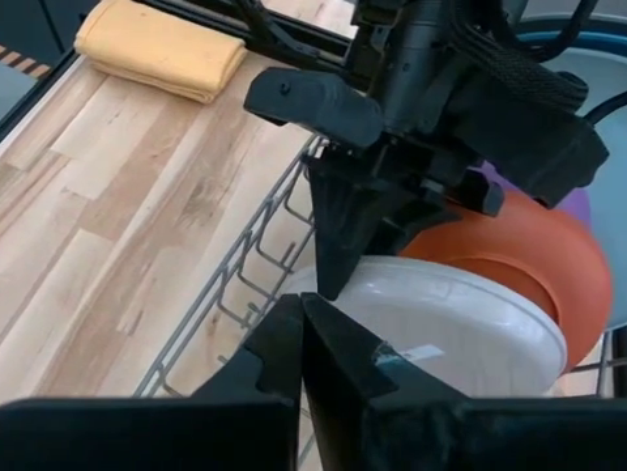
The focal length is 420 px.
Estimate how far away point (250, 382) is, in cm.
6.2
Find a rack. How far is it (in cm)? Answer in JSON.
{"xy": [218, 306], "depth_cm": 42.0}
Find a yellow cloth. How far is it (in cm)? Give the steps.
Location: (143, 45)
Opposite edges: (83, 24), (231, 76)
Span in the image = √((231 - 83)² + (76 - 24)²) = 157 px
True span ≈ 19.6 cm
Distance = focal length × true span / span in the image = 420 × 19.6 / 157 = 52.4 cm
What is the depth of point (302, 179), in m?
0.504
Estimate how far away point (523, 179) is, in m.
0.176
